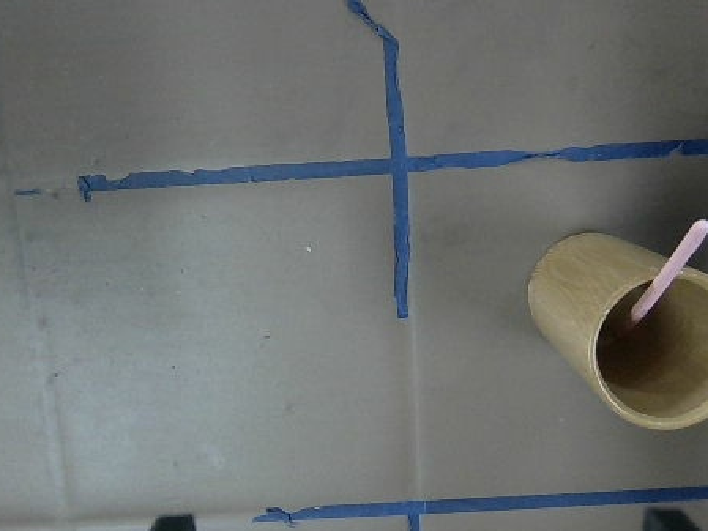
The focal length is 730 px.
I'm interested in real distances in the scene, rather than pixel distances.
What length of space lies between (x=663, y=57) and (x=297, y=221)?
0.252 metres

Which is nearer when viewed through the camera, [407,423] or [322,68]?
[322,68]

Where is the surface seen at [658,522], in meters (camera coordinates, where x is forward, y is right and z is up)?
(0.139, 0.058, -0.049)

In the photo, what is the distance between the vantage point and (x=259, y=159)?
1.531 ft

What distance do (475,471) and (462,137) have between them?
0.751 feet

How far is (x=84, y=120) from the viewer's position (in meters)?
0.465

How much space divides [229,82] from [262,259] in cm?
11.4

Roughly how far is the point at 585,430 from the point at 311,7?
13.10 inches

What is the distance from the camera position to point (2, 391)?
0.501m

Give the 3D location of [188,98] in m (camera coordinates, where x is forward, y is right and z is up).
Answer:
(0.461, -0.104, 0.105)

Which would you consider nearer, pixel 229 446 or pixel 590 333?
pixel 590 333

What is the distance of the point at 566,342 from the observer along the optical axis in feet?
1.292

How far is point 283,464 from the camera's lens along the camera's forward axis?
506mm

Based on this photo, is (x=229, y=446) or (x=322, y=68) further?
(x=229, y=446)

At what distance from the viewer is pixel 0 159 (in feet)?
1.545

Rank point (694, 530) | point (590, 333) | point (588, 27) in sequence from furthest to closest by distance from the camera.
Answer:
point (588, 27), point (590, 333), point (694, 530)

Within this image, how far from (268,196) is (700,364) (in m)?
0.273

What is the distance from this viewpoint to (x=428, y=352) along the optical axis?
48.8cm

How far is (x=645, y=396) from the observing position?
393 mm

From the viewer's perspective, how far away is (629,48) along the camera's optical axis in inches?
17.64

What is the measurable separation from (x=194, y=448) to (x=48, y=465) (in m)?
0.104

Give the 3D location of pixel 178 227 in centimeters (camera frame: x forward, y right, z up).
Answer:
(47.6, -11.4, 2.5)

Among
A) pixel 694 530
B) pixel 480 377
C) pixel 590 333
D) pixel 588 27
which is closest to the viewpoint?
pixel 694 530
